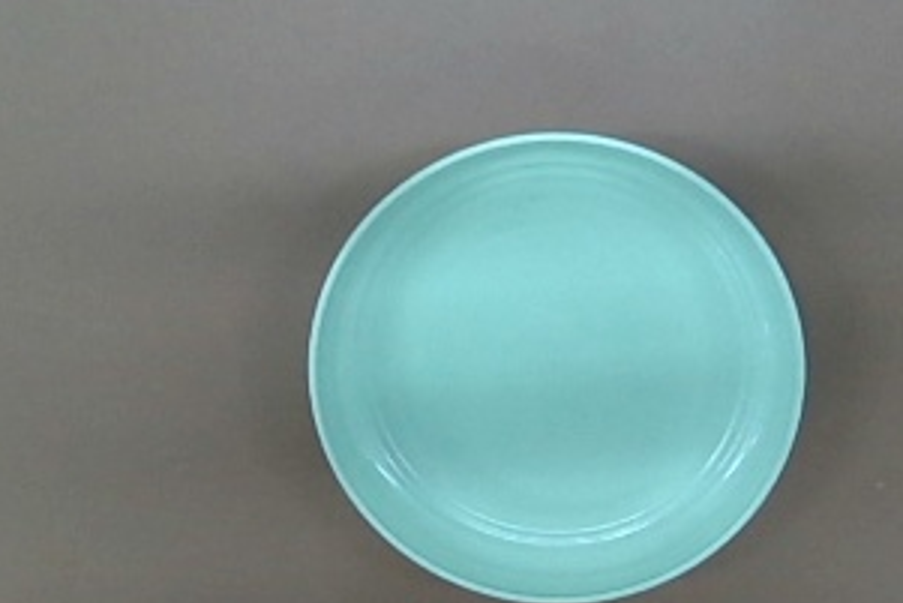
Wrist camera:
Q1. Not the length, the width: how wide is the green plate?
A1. Width-wise, the green plate comes in at 7.7 inches.

